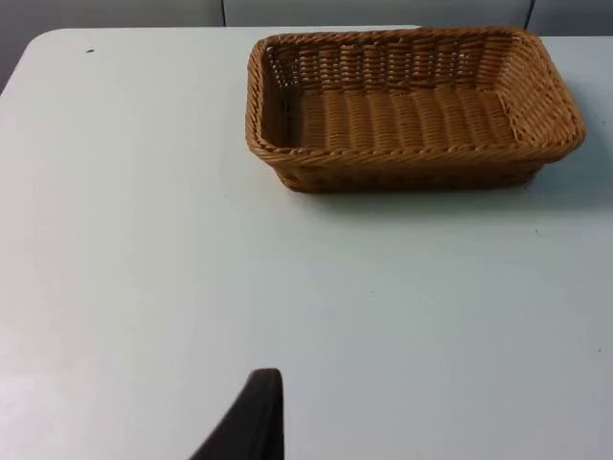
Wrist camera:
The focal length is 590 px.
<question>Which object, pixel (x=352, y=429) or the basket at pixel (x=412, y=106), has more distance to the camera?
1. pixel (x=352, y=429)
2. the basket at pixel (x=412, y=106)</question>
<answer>2.</answer>
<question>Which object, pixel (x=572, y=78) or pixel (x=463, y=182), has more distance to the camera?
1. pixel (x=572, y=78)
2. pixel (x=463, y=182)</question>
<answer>1.</answer>
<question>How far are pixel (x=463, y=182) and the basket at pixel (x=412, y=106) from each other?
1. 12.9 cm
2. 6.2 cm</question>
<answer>1.</answer>
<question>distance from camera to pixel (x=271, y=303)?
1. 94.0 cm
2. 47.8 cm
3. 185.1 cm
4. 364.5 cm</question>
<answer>2.</answer>
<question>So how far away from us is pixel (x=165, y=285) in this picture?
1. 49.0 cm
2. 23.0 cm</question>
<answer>1.</answer>
